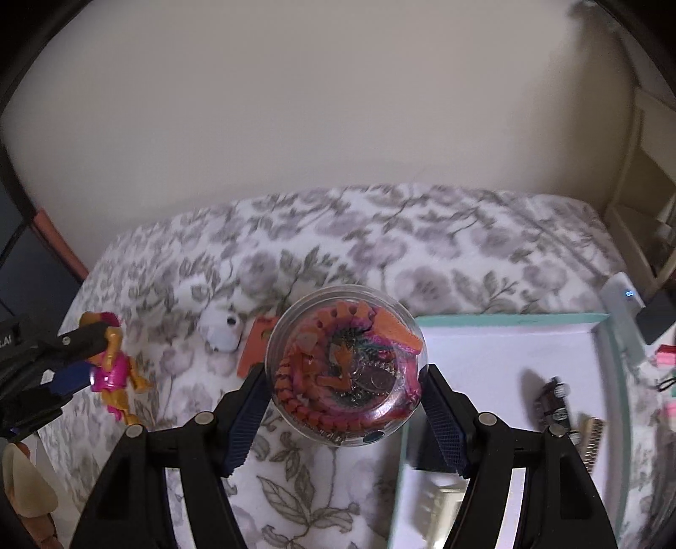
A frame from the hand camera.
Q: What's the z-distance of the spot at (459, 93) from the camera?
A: 25.6 cm
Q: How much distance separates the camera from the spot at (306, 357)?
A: 10.3 cm
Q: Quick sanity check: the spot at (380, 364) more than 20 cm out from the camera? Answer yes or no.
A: No
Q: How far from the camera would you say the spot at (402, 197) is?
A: 36.3 cm
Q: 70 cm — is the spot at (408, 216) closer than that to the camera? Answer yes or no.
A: Yes
